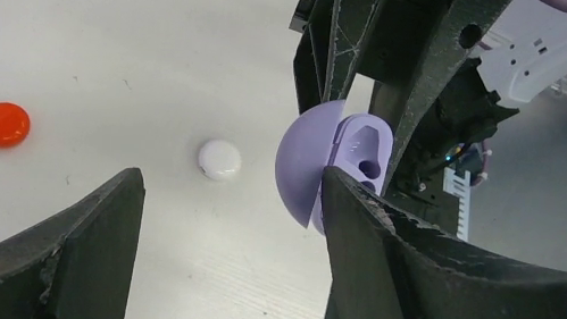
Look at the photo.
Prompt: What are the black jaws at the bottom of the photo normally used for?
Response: Gripping and picking up objects

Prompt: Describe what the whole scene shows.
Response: Black gripper jaws reach in from the bottom over a pale, flat surface. A rounded light purple piece with holes in its flat side is near the right jaw, next to dark mechanical parts. A small white round object and a red-orange round object rest on the surface to the left.

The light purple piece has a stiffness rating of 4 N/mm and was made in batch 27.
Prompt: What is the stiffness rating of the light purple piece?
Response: 4 N/mm

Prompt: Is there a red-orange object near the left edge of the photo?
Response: Yes, there is a red-orange object near the left edge.

Prompt: Roughly how far is the object @ (x=218, y=159) from the object @ (x=2, y=125) in the actual scene in inches? Number only.
Response: 9.0

